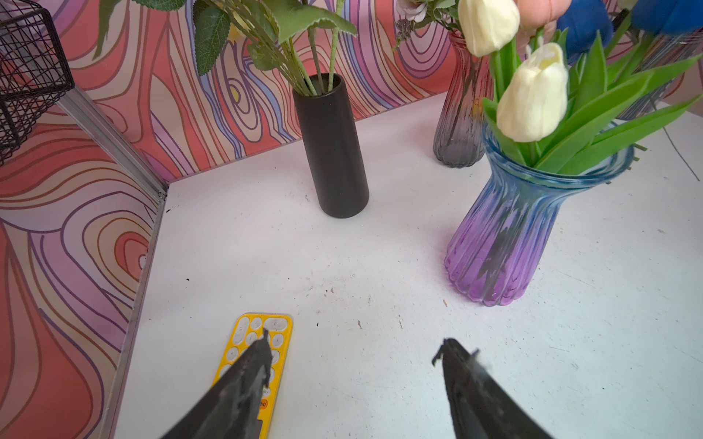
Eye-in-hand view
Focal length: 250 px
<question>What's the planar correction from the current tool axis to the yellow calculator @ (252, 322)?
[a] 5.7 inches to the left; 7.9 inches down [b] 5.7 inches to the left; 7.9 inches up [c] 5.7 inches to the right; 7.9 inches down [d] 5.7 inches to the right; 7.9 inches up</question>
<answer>a</answer>
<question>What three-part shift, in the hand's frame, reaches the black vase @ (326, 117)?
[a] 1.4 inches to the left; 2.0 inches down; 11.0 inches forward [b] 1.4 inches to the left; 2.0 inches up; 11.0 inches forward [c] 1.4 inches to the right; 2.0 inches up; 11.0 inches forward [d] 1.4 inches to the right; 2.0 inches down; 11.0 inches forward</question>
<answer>b</answer>
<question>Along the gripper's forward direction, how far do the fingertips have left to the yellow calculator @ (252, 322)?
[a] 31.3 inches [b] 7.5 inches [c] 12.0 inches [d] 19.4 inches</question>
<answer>b</answer>
